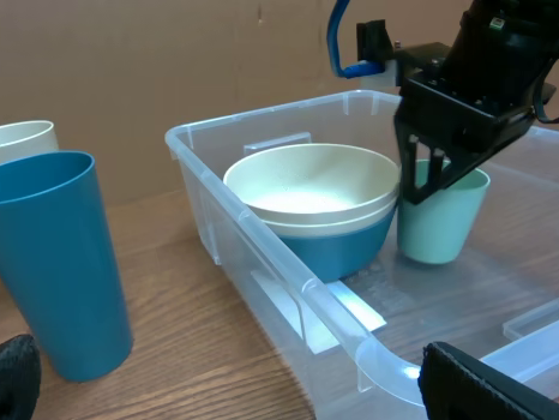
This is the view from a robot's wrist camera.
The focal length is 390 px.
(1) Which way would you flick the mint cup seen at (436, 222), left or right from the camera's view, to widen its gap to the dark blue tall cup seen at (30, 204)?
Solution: Right
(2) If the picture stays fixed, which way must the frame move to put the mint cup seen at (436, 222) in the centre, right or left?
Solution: Right
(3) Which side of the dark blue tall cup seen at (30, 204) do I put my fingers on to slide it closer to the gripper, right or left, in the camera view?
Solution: Left
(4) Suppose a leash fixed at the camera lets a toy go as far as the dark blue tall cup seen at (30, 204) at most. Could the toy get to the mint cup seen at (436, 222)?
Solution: No
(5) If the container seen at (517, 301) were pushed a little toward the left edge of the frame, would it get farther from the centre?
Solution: No
